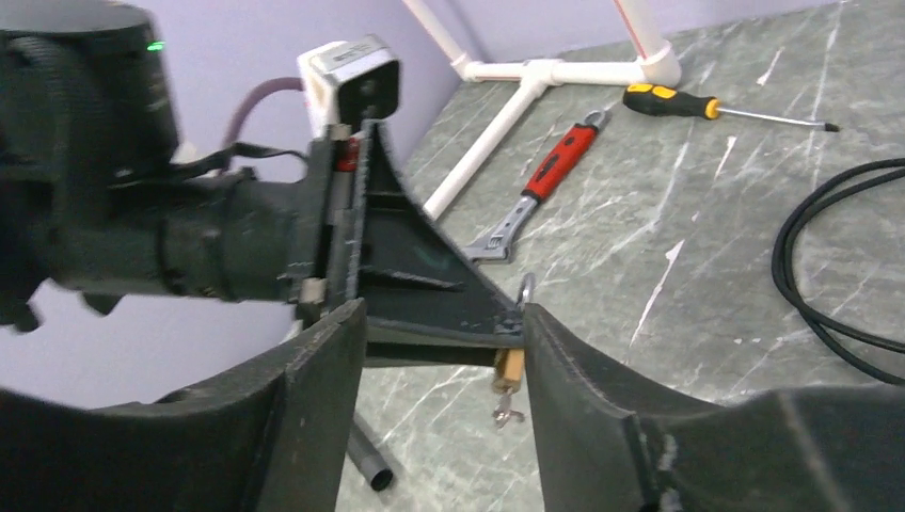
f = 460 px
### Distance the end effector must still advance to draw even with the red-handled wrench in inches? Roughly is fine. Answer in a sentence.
In the pointing direction, the distance still to close between the jaws and the red-handled wrench is 10 in.

